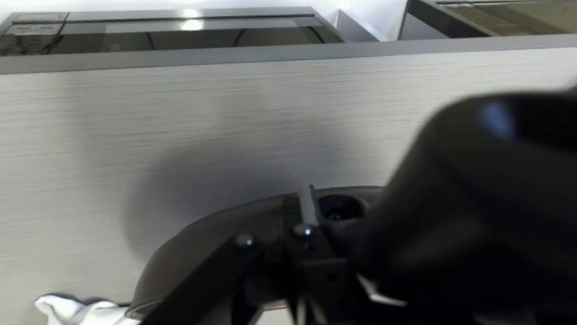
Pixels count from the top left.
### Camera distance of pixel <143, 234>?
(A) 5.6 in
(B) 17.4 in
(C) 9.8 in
(B) 17.4 in

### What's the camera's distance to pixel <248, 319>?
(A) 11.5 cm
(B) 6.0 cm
(A) 11.5 cm

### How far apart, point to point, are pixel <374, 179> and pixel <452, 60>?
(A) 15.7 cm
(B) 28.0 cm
(A) 15.7 cm

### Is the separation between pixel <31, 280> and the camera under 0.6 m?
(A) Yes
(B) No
(A) Yes

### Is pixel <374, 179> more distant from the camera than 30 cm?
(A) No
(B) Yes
(B) Yes

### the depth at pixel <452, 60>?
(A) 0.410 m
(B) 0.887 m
(A) 0.410 m

